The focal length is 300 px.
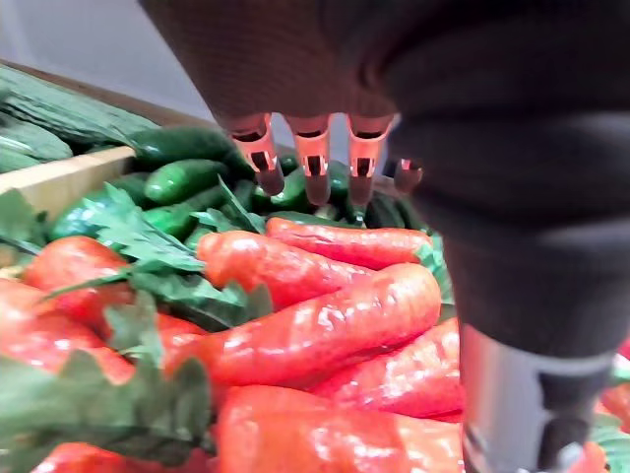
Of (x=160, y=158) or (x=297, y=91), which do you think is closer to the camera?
(x=297, y=91)

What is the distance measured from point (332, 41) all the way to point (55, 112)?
39.8cm

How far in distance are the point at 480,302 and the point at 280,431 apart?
95 millimetres

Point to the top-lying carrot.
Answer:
(316, 330)

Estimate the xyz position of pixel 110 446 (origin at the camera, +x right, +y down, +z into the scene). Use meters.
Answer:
(-0.086, 0.081, 0.120)

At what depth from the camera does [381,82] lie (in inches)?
2.43

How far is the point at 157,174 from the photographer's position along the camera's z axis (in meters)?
0.29

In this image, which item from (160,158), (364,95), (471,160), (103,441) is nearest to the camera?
(471,160)

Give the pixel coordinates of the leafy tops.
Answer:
(148, 257)

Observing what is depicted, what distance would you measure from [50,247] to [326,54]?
0.661ft

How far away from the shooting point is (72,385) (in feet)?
0.40

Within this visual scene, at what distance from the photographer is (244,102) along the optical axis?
0.273 ft

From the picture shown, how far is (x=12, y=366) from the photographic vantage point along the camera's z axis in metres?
0.12

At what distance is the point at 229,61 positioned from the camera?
0.232 feet

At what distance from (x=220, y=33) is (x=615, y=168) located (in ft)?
0.25

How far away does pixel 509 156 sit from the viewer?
0.05m

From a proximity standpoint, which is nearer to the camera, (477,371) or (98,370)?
(477,371)

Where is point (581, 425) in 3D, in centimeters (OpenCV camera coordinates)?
(5.4, 3.8, 6.2)

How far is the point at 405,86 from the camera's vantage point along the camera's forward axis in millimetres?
57
